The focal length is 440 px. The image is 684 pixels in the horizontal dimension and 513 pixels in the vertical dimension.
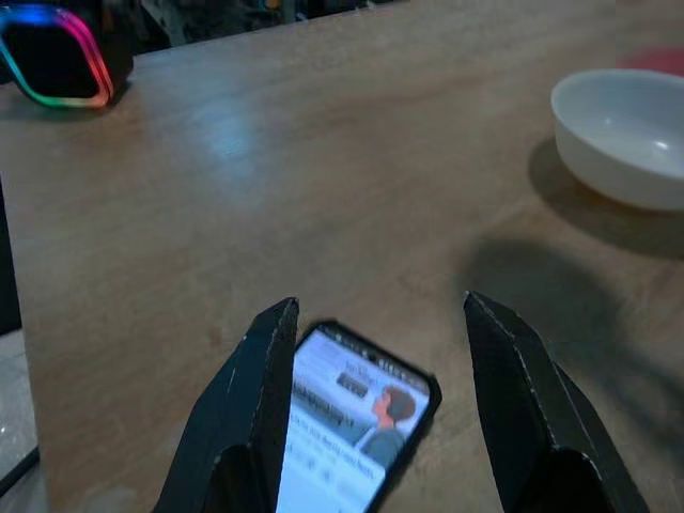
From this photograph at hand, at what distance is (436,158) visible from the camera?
1.137ft

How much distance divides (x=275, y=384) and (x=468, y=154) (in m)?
0.31

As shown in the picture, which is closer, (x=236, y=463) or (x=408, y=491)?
(x=236, y=463)

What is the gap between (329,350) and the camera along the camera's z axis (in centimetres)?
22.3

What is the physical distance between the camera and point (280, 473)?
83 millimetres

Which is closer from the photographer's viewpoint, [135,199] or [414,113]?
[135,199]

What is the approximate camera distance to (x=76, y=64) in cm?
36.3

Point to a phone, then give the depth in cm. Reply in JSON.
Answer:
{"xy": [353, 418], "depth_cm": 19.8}

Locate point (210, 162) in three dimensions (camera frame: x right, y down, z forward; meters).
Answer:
(-0.110, -0.074, 0.344)

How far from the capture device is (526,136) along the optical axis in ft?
1.21

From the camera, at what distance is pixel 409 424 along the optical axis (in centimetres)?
19.6

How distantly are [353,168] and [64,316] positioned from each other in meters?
0.21

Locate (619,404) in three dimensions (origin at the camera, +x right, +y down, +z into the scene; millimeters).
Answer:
(129, 71, 211)

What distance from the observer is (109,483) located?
0.19 meters

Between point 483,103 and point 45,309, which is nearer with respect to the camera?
point 45,309

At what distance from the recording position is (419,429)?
197 mm

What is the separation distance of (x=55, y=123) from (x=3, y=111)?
5.5cm
